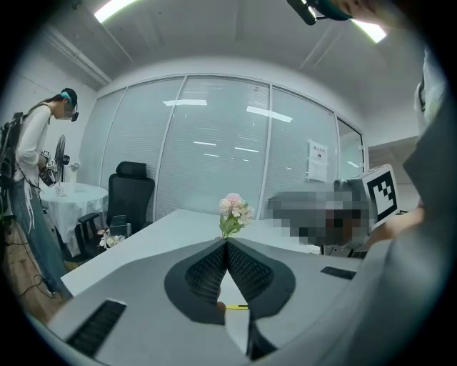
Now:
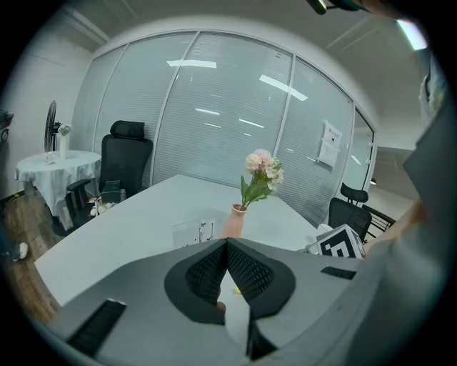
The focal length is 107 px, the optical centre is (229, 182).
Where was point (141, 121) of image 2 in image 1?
[143, 161]
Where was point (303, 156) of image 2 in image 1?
[293, 175]
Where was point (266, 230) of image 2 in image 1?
hidden
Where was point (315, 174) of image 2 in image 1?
[308, 190]
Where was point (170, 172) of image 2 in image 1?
[171, 206]
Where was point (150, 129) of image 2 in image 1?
[151, 167]
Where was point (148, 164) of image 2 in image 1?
[151, 199]
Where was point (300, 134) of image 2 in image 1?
[286, 157]
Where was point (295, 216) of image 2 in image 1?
[288, 237]
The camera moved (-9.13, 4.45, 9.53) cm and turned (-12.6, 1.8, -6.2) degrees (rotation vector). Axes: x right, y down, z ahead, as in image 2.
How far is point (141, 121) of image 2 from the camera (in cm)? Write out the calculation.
Same point in image 1: (143, 161)
Lens distortion: too large to triangulate
Depth by eye ≈ 81.0 cm
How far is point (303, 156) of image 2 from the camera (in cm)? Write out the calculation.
Same point in image 1: (293, 175)
Lens distortion: too large to triangulate
Depth by eye ≈ 97.2 cm
